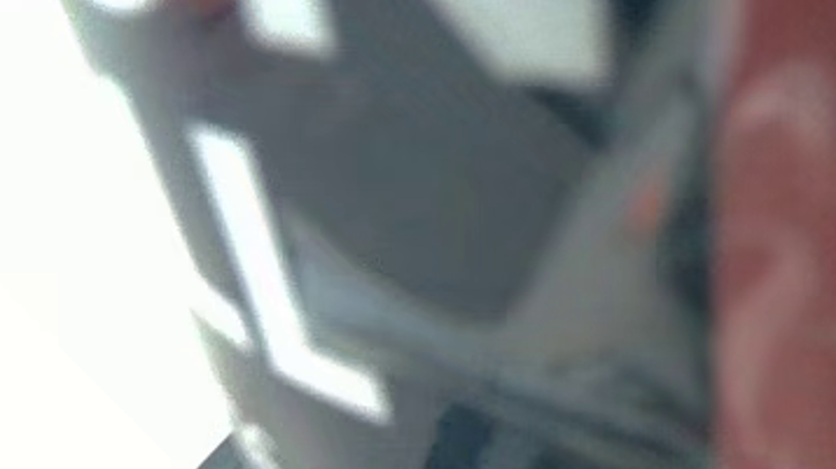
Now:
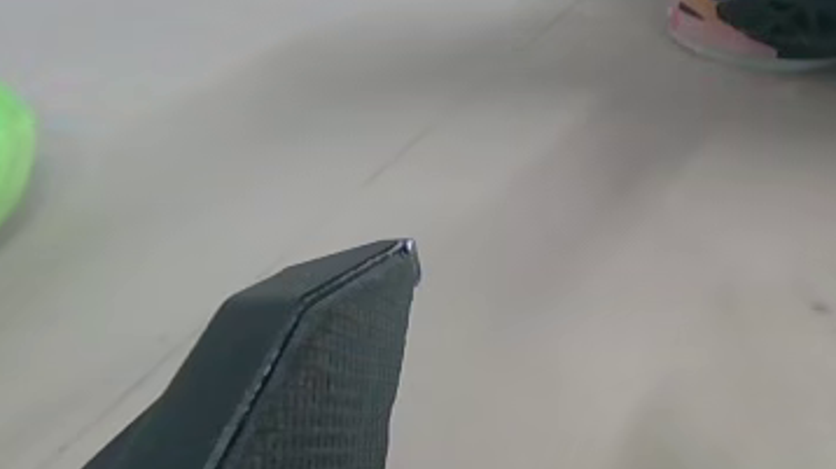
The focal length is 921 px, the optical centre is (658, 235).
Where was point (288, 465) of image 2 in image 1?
on the gripper
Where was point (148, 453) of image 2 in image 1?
on the gripper
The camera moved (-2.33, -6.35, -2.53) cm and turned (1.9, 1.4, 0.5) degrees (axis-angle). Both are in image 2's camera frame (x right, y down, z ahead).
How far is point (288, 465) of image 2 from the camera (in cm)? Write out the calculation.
Match in image 1: it moves with the camera, so can't triangulate
Depth ≈ 6.8 cm
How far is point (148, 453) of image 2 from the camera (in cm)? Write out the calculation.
Match in image 1: it moves with the camera, so can't triangulate
Depth ≈ 6.0 cm
